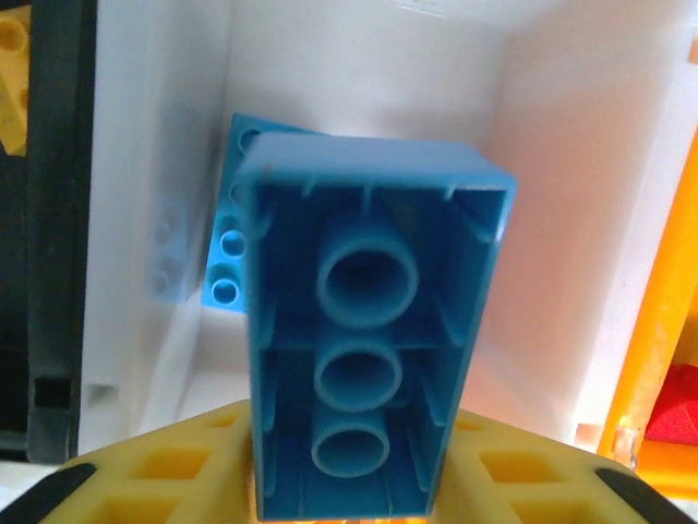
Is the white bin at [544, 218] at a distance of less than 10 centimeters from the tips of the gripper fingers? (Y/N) Y
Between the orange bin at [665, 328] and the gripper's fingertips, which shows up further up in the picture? the orange bin at [665, 328]
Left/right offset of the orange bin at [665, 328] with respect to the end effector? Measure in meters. right by 0.074 meters
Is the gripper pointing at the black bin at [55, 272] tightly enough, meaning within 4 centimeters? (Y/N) N
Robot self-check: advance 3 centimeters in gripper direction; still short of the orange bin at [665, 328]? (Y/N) N
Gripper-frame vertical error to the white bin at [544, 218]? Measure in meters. up by 0.029 meters
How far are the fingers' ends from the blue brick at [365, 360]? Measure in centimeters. 2.7 centimeters
